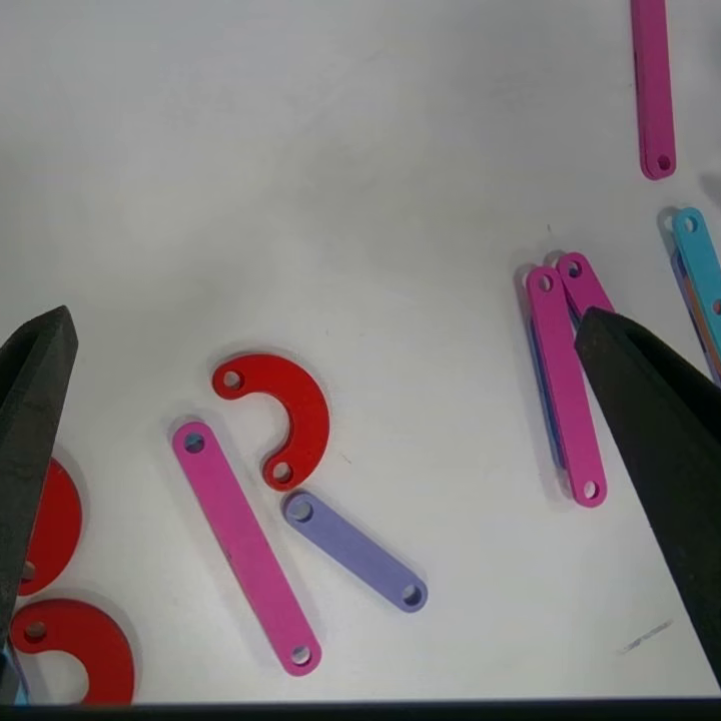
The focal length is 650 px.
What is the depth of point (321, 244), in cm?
32.9
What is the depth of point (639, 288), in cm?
36.6
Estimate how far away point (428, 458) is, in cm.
33.4
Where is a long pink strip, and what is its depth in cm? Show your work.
Pixel: (552, 328)
Opposite edges: (539, 267), (591, 507)
Apparent span = √((591 - 539)² + (507 - 267)²) = 246 px
Actual span ≈ 13.0 cm
Distance = focal length · actual span / apparent span = 650 · 13.0 / 246 = 34.3 cm
